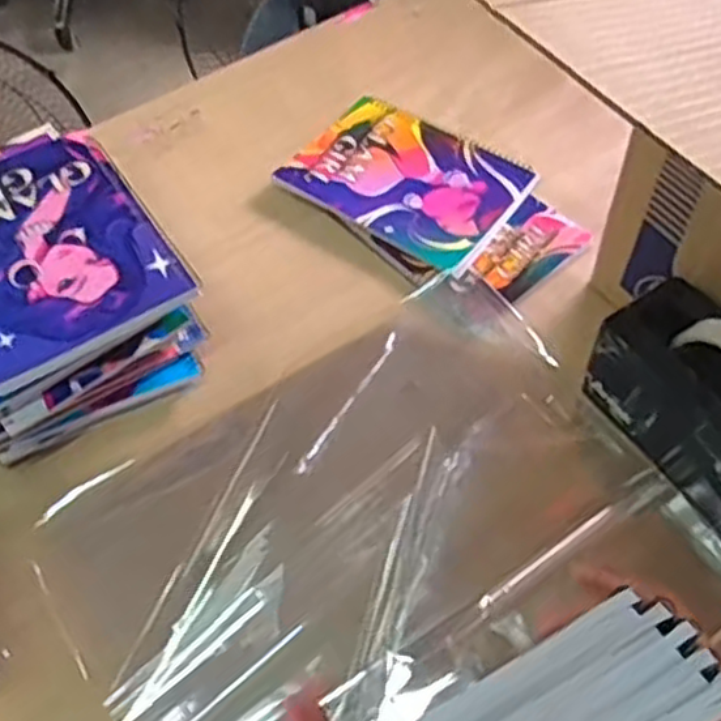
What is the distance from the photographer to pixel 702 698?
14.22 inches

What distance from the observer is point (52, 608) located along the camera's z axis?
0.602m

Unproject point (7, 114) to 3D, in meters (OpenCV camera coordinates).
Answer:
(-0.421, -0.294, 1.032)

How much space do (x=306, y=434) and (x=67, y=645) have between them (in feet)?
0.737

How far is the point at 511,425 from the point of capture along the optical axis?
687 millimetres

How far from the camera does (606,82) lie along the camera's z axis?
0.371 meters

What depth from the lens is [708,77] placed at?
0.401 m

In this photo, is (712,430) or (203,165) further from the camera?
(203,165)

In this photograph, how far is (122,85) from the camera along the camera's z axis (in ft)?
7.944

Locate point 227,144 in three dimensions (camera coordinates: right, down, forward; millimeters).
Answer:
(-131, -215, 858)

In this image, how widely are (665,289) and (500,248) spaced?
177 millimetres

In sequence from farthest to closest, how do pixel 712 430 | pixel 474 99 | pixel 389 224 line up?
1. pixel 474 99
2. pixel 389 224
3. pixel 712 430

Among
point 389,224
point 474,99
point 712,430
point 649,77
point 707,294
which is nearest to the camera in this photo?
point 649,77

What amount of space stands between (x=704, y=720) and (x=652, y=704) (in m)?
0.021

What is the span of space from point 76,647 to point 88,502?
0.357 ft

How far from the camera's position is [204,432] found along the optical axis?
69.4 centimetres

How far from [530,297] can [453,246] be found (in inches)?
3.21

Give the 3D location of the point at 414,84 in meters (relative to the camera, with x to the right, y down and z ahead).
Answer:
(0.057, -0.289, 0.903)

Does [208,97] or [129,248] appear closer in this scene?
[129,248]

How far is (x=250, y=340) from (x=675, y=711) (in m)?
0.468

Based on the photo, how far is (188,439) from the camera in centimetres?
68.9

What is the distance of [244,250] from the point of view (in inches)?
30.73

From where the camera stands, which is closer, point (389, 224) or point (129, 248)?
point (129, 248)
